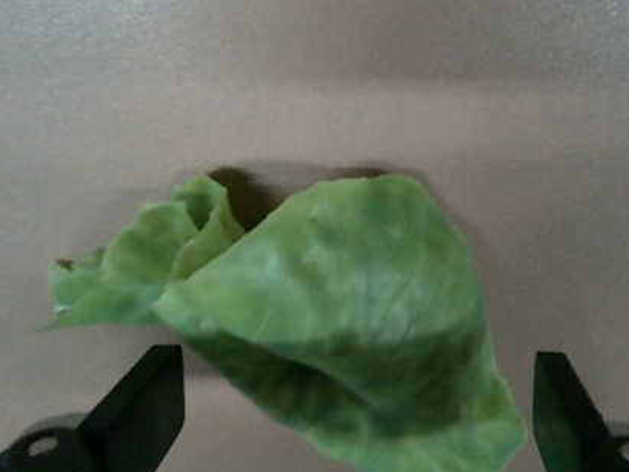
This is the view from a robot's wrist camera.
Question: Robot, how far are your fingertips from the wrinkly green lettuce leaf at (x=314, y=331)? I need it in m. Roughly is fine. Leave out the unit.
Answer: 0.04

